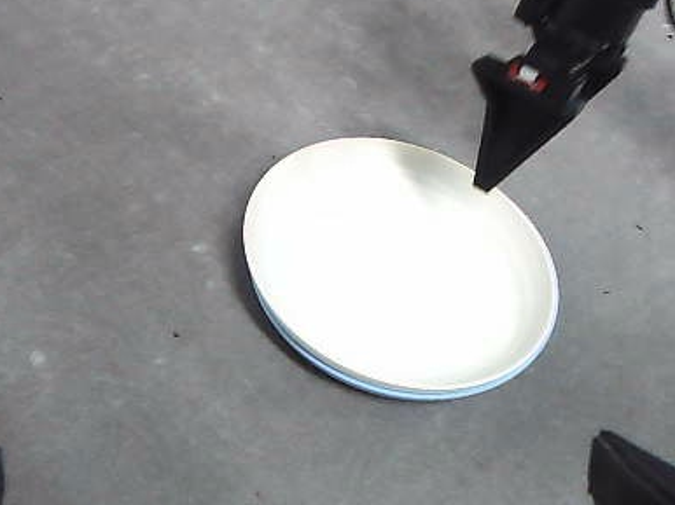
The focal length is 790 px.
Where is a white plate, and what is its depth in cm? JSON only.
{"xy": [410, 280], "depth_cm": 51.8}
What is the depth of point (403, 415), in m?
0.468
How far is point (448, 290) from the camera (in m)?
0.517
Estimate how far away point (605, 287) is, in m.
0.549
